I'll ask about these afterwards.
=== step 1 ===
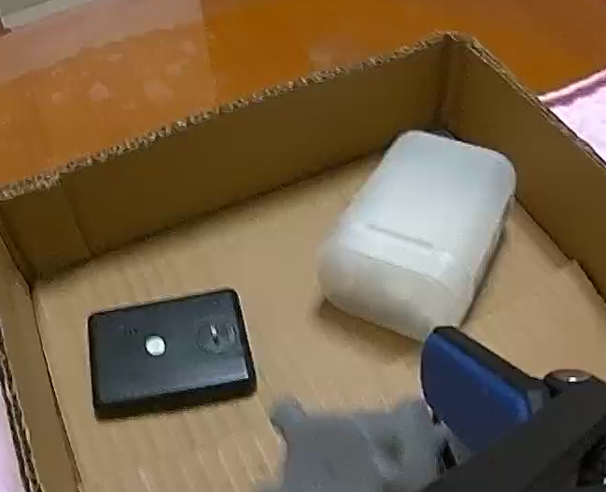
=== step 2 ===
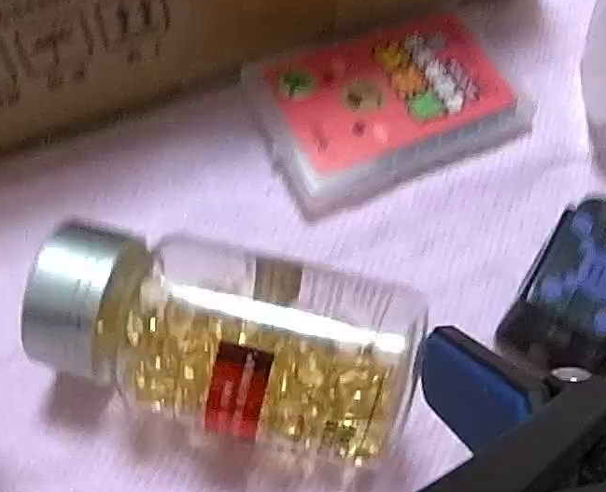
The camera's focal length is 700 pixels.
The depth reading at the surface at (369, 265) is 20 centimetres.
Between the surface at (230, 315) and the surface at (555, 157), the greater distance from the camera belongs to the surface at (555, 157).
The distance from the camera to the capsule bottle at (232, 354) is 15 centimetres.
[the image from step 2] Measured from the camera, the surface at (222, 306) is 15 centimetres away.
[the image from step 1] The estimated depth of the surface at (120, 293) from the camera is 32 centimetres.
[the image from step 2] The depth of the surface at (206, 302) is 15 centimetres.
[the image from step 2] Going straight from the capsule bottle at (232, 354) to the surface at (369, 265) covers 7 centimetres.
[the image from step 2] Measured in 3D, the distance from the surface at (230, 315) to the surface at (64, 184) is 9 centimetres.
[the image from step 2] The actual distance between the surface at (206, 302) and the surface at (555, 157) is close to 14 centimetres.
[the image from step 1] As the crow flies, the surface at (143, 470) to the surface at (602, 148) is 30 centimetres.
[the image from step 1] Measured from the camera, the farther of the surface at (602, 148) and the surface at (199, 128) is the surface at (602, 148).
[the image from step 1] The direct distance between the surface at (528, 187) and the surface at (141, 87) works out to 25 centimetres.
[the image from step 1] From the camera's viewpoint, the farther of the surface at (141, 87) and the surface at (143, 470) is the surface at (141, 87).
